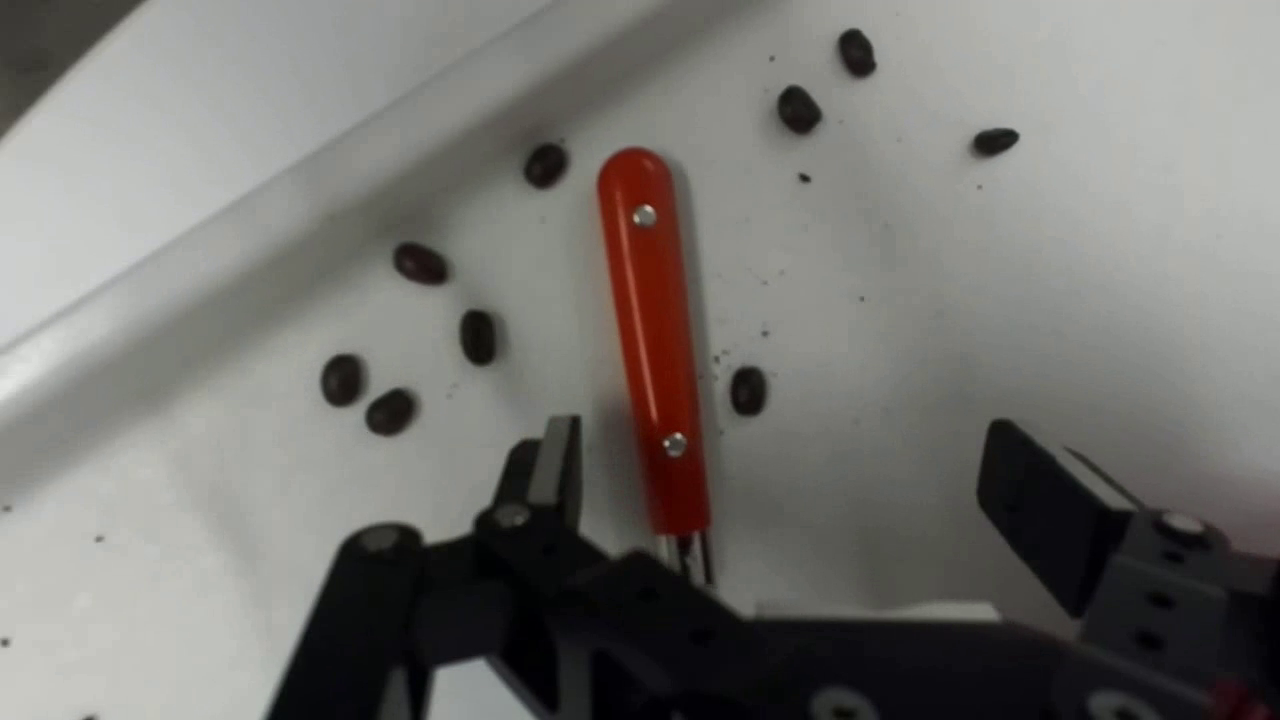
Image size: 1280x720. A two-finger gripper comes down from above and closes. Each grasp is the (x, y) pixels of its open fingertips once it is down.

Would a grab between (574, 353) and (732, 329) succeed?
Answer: Yes

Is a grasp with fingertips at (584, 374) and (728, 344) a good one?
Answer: Yes

